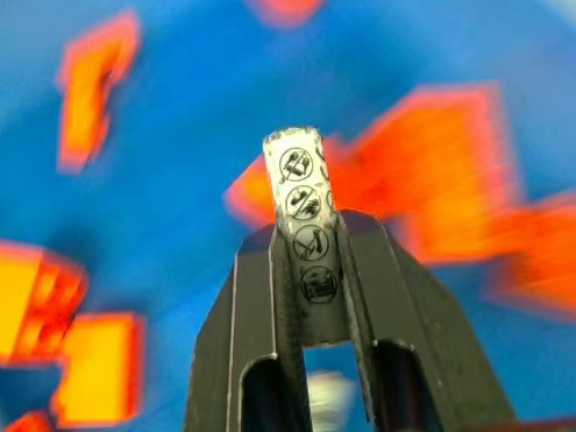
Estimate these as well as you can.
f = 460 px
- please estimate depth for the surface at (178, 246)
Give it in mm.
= 164
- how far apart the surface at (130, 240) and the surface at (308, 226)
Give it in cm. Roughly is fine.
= 9
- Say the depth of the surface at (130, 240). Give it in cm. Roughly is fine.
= 16
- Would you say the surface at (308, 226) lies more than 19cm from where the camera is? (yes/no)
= No
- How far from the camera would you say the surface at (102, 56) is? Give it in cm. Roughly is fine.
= 18
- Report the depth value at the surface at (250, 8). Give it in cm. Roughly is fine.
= 20
